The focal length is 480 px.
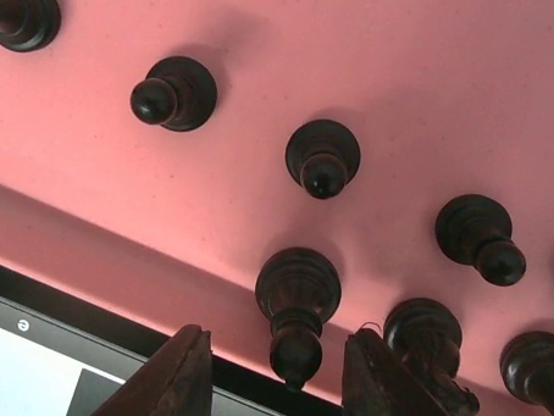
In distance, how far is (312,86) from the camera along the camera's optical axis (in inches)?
3.95

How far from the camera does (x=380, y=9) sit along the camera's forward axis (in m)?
0.095

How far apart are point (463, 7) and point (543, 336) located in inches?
3.01

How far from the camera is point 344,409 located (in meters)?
0.095

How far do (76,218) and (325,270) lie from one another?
0.060 meters

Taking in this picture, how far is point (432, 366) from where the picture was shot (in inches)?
3.89

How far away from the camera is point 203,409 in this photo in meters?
0.094

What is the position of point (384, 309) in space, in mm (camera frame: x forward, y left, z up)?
(115, -26, -24)

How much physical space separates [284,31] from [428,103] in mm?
34

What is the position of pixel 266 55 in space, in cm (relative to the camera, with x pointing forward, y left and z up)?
(9.9, 0.2, 3.2)

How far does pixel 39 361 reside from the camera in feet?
0.368

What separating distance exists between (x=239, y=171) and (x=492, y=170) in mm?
55

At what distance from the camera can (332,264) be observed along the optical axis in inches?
4.43

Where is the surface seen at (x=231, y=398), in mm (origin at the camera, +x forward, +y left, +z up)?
(111, 10, -43)

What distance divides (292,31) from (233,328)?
0.221 ft

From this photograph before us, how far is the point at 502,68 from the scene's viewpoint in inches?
3.78

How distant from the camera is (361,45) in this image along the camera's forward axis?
0.318ft
